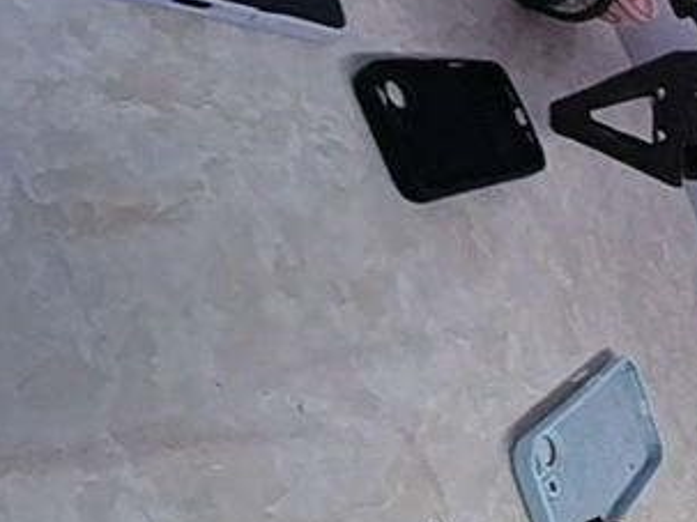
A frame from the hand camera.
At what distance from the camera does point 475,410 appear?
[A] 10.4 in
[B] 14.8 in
B
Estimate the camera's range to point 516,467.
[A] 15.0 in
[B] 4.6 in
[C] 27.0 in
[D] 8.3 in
A
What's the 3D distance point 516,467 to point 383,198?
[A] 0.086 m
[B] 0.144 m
B
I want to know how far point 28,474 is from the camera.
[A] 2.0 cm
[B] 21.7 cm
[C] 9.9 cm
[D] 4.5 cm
B
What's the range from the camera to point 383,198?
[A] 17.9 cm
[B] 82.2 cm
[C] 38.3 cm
C
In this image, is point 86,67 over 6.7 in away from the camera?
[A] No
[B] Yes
B
